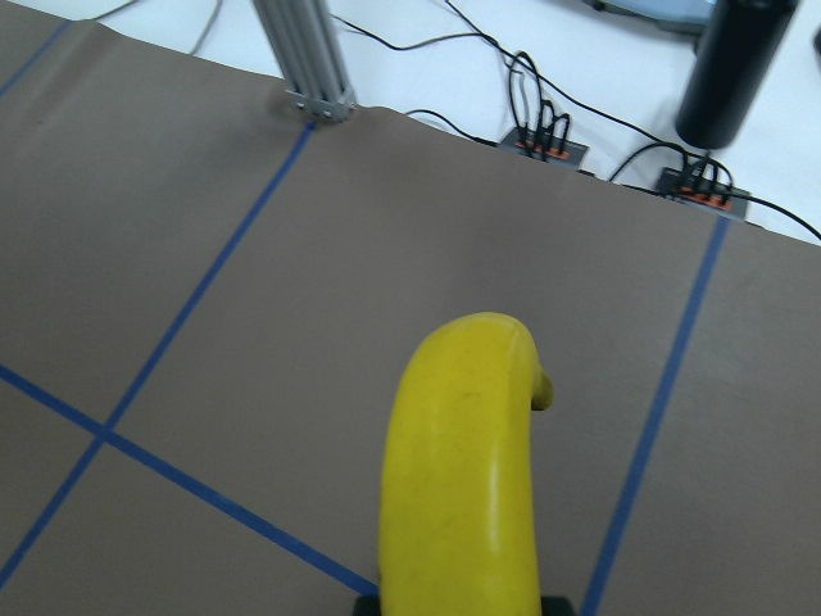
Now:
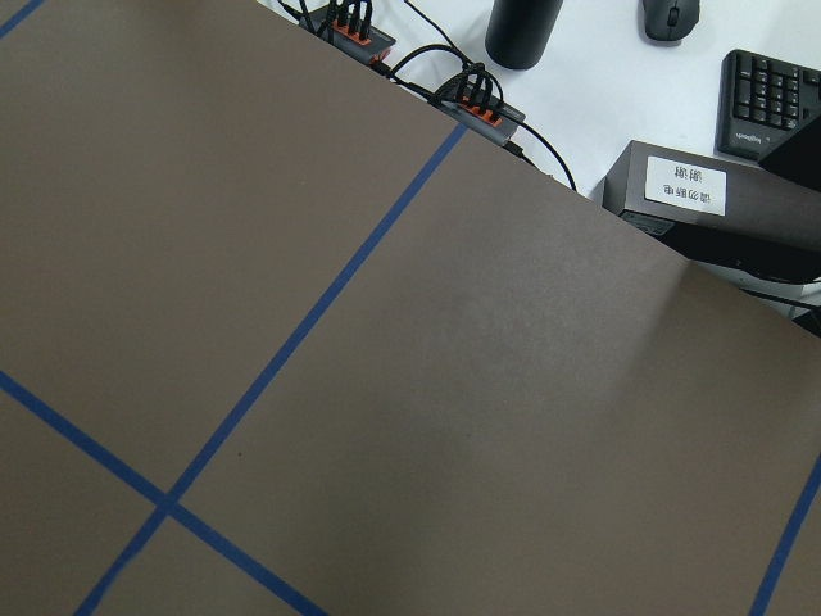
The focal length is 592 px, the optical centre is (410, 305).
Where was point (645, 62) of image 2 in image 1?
out of view
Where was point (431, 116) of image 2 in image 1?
[684, 214]
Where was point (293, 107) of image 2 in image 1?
[540, 235]
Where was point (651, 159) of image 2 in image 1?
out of view
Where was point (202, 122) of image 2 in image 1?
[455, 268]
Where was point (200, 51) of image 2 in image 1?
[434, 201]
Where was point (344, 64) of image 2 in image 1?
[577, 183]
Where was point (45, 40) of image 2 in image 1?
[288, 221]
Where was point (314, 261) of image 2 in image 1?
[616, 389]
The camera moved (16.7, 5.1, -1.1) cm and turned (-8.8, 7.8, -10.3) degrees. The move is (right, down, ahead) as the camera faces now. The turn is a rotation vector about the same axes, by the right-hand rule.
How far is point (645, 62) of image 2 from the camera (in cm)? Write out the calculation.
Match in image 1: out of view, so can't triangulate
Estimated depth: about 70.9 cm
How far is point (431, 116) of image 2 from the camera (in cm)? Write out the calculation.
Match in image 1: (684, 214)
Lens distortion: small
Without the rotation = (684, 214) rotated by (8.8, -7.8, 10.3) degrees = (617, 169)
Parallax in x = 617 - 431 = 186 px
Pixels from centre = 617 - 410 = 207 px
Depth = (focal length * move right - pixels from centre * move ahead) / parallax = (592 * 16.7 - 207 * (-1.1)) / 186 = (9886.4 - (-227.7)) / 186 = 10114.1 / 186 = 54.4 cm
